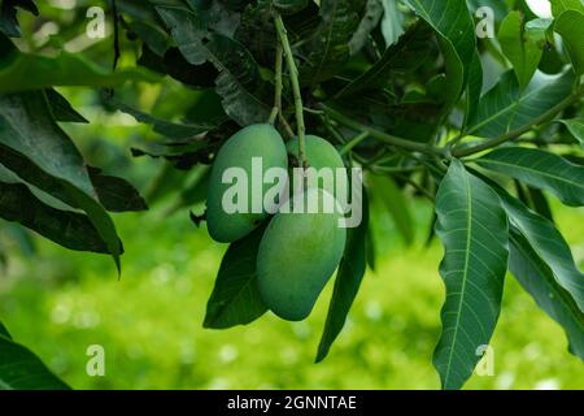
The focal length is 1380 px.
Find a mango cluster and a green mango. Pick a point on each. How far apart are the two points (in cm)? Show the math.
Mango cluster: at (284, 233), depth ≈ 106.8 cm
Green mango: at (299, 258), depth ≈ 107.1 cm
Offset across the image ≈ 2.2 cm
Depth offset = 107.1 - 106.8 = 0.3 cm
Total distance = √(offset across the image² + depth offset²) = √(2.2² + 0.3²) = 2.2 cm
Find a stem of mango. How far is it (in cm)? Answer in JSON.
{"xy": [293, 87], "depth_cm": 111.8}
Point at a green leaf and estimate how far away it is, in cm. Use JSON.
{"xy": [467, 269], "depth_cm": 115.8}
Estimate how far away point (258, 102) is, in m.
1.183
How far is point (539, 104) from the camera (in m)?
1.385
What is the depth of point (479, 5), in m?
1.364
